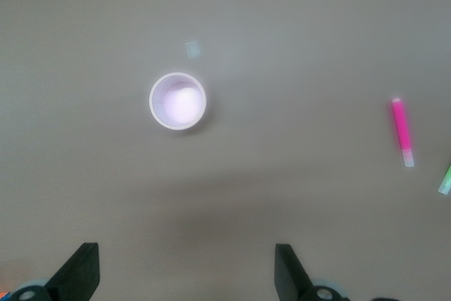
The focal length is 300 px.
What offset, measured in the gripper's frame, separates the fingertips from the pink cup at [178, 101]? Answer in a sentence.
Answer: The move is 1.6 inches left, 3.7 inches up and 15.1 inches forward.
